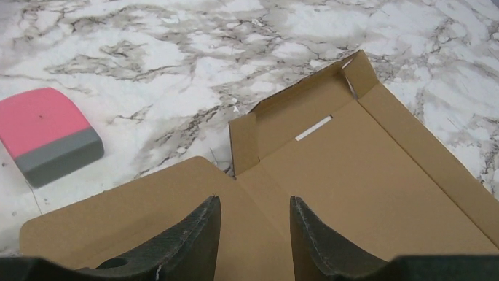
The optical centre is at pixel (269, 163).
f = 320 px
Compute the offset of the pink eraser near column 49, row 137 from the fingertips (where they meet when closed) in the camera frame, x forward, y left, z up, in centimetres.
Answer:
[2.8, 11.7, 3.3]
